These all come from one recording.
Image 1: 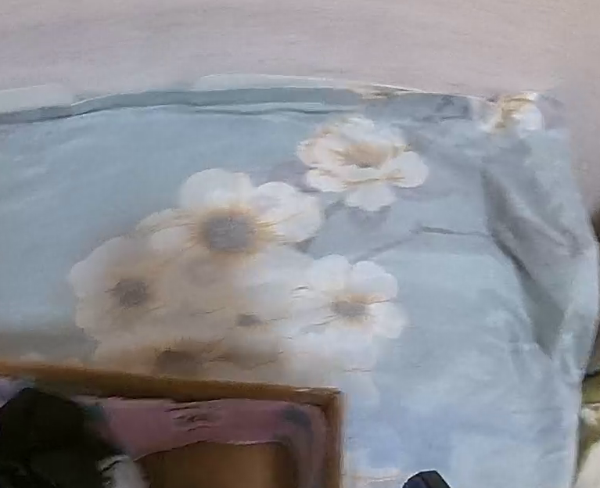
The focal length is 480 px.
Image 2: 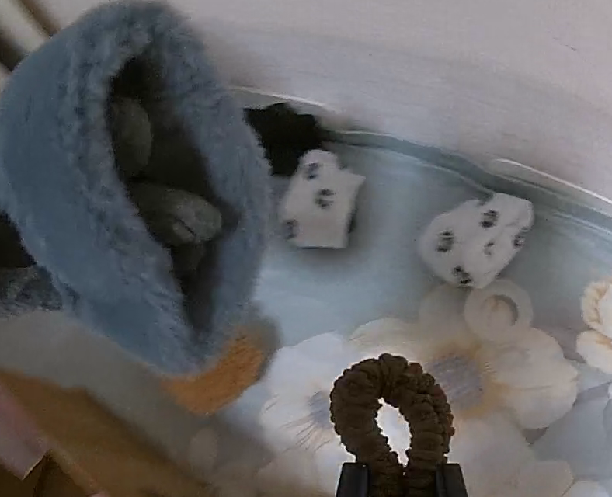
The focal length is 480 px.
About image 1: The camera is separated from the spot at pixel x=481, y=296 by 33.2 centimetres.
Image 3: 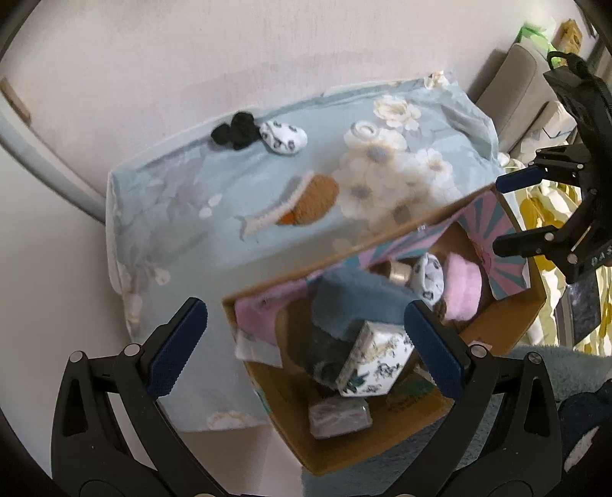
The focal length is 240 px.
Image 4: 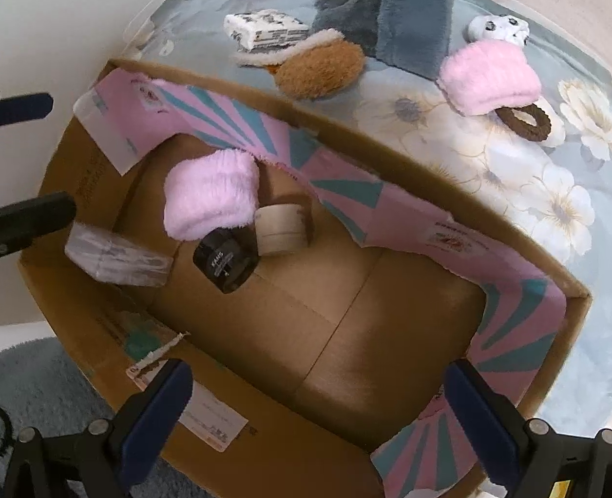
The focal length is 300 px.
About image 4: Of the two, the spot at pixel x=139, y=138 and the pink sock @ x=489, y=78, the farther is the spot at pixel x=139, y=138.
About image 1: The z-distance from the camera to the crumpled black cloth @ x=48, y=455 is 19.2 centimetres.
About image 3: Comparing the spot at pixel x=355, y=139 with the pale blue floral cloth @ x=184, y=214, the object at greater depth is the spot at pixel x=355, y=139.
